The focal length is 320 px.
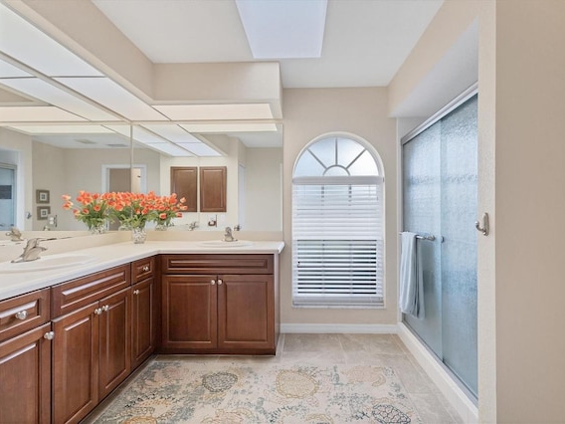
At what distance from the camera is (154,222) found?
126 inches

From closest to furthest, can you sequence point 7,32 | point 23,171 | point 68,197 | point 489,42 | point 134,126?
point 489,42
point 7,32
point 23,171
point 68,197
point 134,126

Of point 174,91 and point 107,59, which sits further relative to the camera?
point 174,91

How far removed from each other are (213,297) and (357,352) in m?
1.30

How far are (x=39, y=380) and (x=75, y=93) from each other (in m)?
1.95

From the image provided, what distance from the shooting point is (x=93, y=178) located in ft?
8.75

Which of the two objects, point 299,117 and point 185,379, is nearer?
point 185,379

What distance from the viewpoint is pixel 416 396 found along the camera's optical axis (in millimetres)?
2023

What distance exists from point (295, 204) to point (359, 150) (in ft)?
2.78

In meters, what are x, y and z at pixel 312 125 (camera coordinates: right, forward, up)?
(0.30, 3.16, 0.85)

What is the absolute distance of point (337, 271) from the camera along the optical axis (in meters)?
3.22

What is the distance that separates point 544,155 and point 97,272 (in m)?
2.31

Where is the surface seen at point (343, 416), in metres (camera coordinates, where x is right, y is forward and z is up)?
(0.35, 1.84, -1.18)

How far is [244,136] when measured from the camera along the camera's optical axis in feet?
10.5

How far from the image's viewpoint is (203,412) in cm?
190

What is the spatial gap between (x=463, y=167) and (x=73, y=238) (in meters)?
2.76

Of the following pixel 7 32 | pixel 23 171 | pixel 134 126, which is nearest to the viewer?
pixel 7 32

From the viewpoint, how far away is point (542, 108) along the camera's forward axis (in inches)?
52.8

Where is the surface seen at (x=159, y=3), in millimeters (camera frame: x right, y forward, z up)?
(-743, 1963, 1264)

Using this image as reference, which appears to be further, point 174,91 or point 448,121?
point 174,91

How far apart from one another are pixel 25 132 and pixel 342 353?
280cm

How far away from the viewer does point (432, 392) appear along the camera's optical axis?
6.77 ft

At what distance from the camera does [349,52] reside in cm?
247
